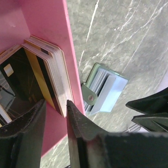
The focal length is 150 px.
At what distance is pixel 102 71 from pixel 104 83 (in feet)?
0.083

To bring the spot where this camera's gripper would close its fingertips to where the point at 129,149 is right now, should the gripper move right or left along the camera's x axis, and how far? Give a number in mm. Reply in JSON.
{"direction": "right", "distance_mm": 37}

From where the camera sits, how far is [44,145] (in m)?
0.164

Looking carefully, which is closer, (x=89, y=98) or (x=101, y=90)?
(x=89, y=98)

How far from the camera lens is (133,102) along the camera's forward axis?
0.356 m

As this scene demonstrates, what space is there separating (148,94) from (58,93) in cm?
59.3

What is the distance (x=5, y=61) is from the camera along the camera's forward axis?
0.437 ft

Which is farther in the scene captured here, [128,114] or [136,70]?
[128,114]

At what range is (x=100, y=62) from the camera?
0.300m

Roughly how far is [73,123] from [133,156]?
0.060 metres

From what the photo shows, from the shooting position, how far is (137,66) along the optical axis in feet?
1.459

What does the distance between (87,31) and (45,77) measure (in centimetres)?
11.9

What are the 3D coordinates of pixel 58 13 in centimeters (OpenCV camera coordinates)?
(-1.9, -5.2, 11.0)

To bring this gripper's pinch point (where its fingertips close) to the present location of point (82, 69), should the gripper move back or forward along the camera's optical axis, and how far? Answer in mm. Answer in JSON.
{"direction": "forward", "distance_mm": 119}

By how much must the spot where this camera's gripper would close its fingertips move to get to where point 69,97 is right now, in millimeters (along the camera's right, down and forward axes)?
(12, -4, 21)

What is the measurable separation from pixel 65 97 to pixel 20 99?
0.165ft

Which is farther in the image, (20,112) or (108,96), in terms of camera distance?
(108,96)

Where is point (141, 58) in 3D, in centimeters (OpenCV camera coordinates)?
(15.5, -6.9, 43.8)

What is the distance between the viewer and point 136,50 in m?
0.393

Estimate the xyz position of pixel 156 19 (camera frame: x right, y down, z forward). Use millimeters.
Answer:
(174, -157, 395)

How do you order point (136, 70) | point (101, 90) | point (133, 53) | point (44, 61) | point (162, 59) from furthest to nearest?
point (162, 59) → point (136, 70) → point (133, 53) → point (101, 90) → point (44, 61)

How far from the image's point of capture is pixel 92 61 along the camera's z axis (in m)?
0.278

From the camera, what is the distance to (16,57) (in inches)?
5.54

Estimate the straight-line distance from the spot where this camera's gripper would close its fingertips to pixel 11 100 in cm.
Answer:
5.1

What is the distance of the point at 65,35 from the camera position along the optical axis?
0.390 feet

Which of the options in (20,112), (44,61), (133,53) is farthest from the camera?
(133,53)

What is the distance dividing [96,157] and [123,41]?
12.36 inches
